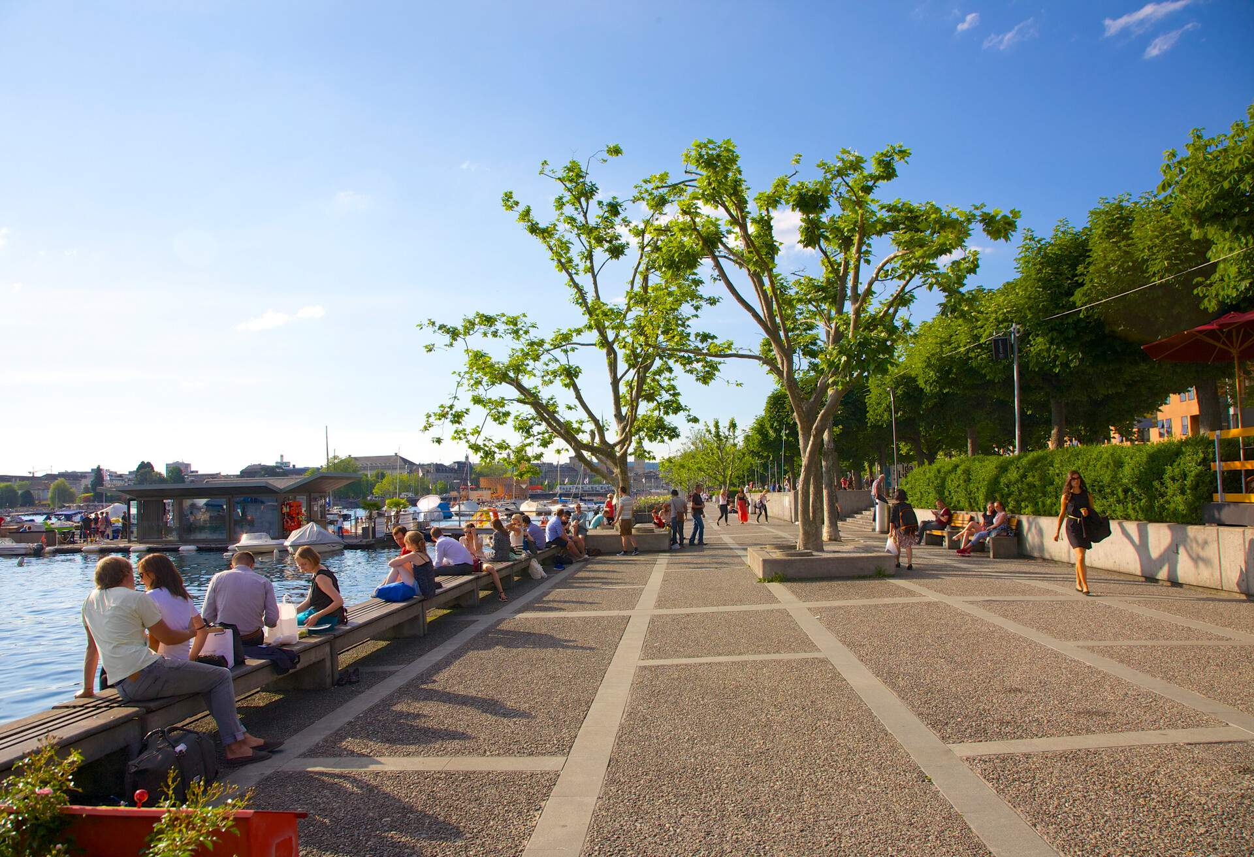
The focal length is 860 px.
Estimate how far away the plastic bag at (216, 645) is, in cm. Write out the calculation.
Edges: (227, 628), (227, 668)
Real size ≈ 29.8 cm
Size in the image = 668 - 628 = 40 px
Distance from the camera = focal length · real size / size in the image = 860 · 29.8 / 40 = 640.7 cm
